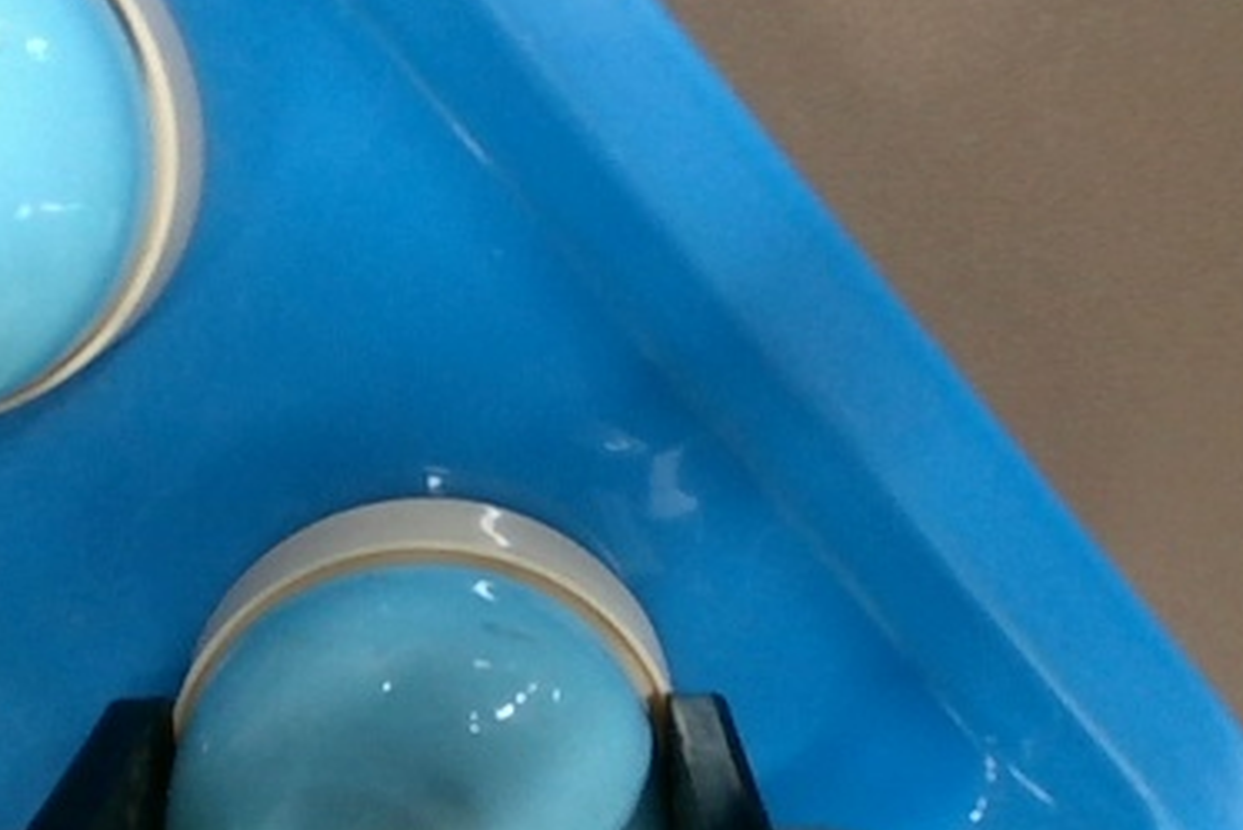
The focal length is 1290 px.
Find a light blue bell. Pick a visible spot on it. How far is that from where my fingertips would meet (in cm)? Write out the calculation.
Where the fingertips would meet: pixel (415, 751), depth ~ 16.4 cm
Light blue bell: pixel (424, 815), depth ~ 12.8 cm
Forward = object depth - fingertip depth = 12.8 - 16.4 = -3.6 cm
Right of the fingertips ~ 0.3 cm
Down from the fingertips ~ -0.7 cm
Distance = sqrt(forward**2 + right**2 + down**2) = sqrt((-3.6)**2 + 0.3**2 + (-0.7)**2) = 3.7 cm
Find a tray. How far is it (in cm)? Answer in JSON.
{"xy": [761, 315], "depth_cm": 12.8}
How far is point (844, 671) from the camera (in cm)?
16.9
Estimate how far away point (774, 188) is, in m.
0.126
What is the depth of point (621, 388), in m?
0.161
